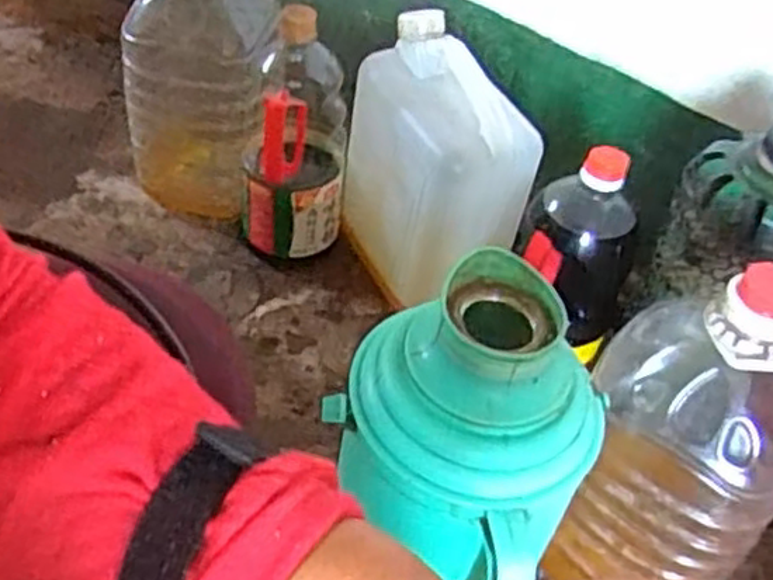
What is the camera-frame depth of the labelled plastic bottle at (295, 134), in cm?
93.1
